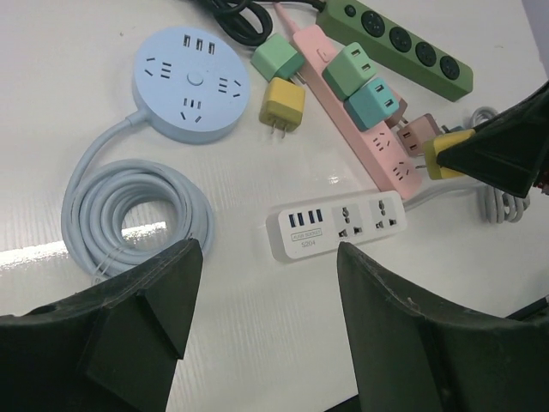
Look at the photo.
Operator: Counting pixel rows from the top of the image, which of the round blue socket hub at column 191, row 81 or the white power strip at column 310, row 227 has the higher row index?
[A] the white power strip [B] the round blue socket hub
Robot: A
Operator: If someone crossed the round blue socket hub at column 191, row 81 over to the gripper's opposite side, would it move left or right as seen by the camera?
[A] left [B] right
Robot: B
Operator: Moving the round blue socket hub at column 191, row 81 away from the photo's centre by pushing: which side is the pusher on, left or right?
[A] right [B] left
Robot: A
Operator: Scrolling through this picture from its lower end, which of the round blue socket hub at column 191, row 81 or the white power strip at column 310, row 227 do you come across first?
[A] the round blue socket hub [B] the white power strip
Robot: B
